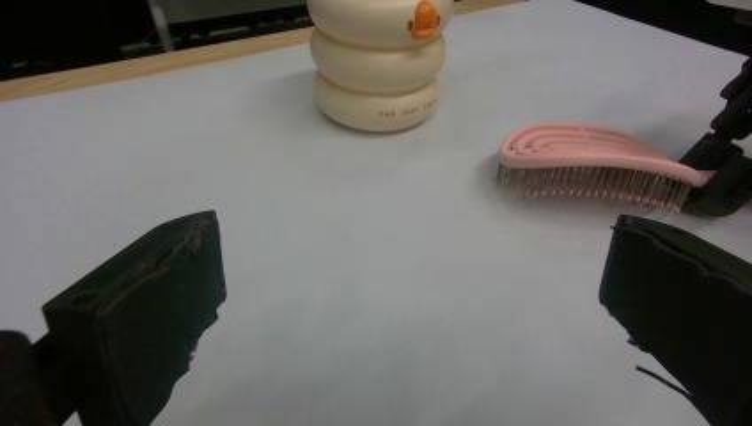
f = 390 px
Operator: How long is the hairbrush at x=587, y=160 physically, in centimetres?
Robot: Roughly 13.0 centimetres
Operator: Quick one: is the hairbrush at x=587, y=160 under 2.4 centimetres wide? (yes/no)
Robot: No
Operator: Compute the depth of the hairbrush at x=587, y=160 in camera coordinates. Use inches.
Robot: Roughly 9.0 inches
